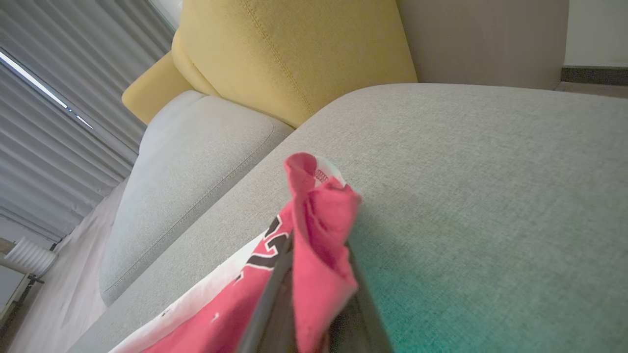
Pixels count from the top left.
**Question:** Is the point at [67, 61] nearer to the camera than the point at [204, 125], or the other way round?
**Answer:** The point at [204, 125] is the nearer one.

**Question:** Nearer to camera: the point at [81, 54], or the point at [103, 183]?
**Answer:** Going with the point at [81, 54].

**Question:** Guess how far the point at [463, 35] is from the lens.
**Answer:** About 45.4 cm.

